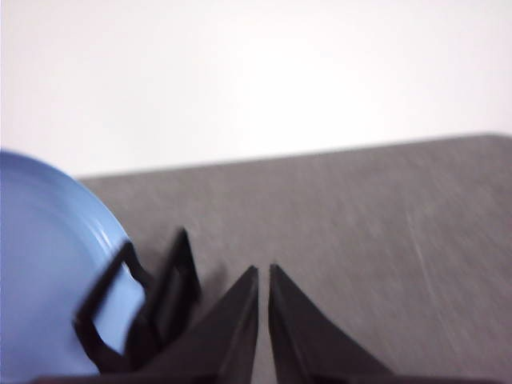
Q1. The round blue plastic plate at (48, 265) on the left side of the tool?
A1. yes

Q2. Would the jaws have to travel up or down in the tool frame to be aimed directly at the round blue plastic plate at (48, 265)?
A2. down

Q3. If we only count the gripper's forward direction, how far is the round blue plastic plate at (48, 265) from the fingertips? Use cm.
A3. 16.3

